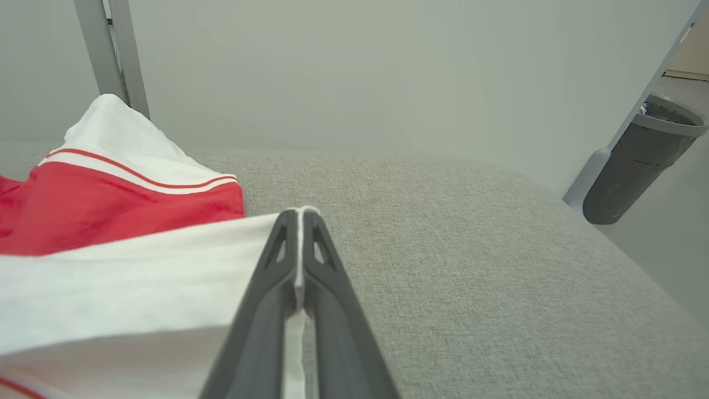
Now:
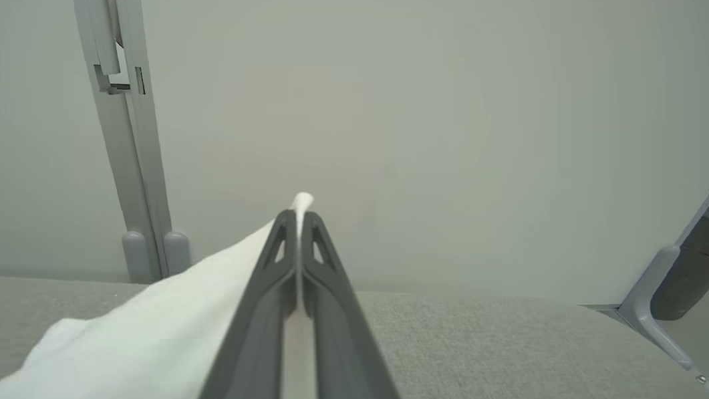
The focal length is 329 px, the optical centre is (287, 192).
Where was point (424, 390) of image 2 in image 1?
[339, 184]
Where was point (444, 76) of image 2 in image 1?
out of view
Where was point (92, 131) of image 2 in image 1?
[72, 32]
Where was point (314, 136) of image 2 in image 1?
[278, 34]
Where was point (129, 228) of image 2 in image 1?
hidden
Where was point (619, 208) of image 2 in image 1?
[555, 110]
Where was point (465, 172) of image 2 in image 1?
[415, 72]
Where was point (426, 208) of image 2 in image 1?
[381, 108]
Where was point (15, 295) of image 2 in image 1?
[21, 142]
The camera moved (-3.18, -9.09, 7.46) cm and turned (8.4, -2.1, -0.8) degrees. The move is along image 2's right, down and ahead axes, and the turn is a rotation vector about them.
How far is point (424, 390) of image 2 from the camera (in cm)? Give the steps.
Same point in image 1: (339, 184)
Lens distortion: small
Corrected for the turn = (339, 184) rotated by (-8.4, 2.1, 0.8) degrees = (352, 233)
Shift in y = 233 − 390 = -157 px
Pixels from centre = 233 − 192 = 41 px
Depth = (focal length × move down − pixels from centre × move ahead) ÷ shift = (329 × (-9.09) − 41 × 7.46) ÷ (-157) = (-2990.61 − 305.86) ÷ (-157) = -3296.47 ÷ (-157) = 21.0 cm
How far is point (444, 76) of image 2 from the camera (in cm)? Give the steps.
Same point in image 1: out of view, so can't triangulate
Estimated depth ≈ 44.6 cm
